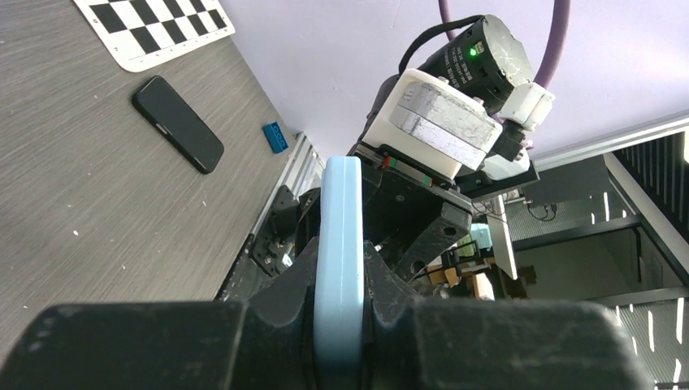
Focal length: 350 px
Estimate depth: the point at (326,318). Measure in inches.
3.1 in.
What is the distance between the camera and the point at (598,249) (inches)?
169.9 in.
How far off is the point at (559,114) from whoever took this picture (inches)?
30.6 in.
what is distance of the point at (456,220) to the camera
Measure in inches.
7.9 in.
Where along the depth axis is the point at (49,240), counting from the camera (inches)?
13.5 in.
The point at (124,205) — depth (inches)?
16.6 in.
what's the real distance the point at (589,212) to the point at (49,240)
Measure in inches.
218.6 in.
